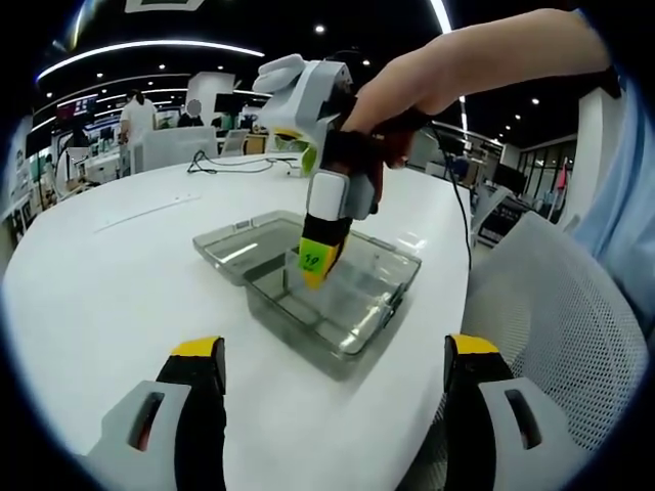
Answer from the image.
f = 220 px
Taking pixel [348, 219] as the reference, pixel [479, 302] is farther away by 9.2cm.
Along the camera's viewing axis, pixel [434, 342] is 18.8cm out.
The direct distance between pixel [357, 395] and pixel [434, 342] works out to 10.2cm.
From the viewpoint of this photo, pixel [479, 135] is 412.1cm away.
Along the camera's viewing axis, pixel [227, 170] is 72.3cm out.
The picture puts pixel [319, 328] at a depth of 18.8cm.
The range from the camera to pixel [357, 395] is 13.5cm.
